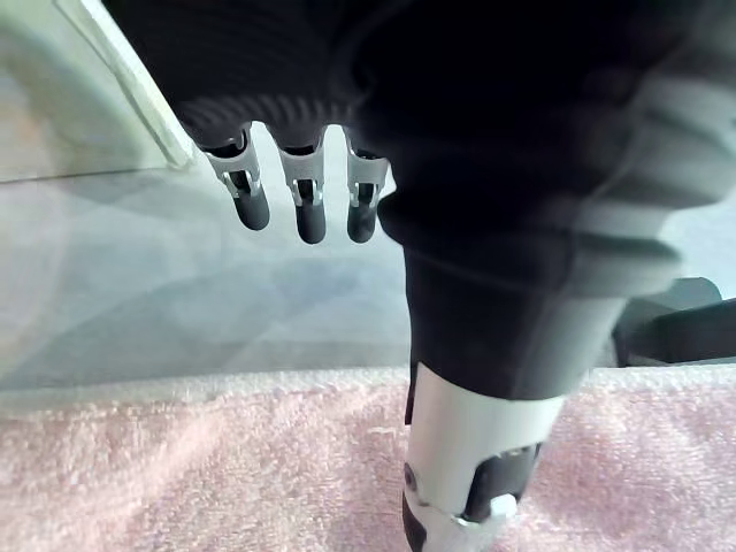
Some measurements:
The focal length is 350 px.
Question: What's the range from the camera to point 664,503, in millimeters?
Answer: 138 millimeters

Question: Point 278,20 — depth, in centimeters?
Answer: 4.7 centimeters

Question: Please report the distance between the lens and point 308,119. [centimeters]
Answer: 6.6 centimeters

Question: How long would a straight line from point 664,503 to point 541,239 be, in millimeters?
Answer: 158 millimeters

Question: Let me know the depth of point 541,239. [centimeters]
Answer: 4.8 centimeters

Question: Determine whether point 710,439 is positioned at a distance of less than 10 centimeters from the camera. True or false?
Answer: false

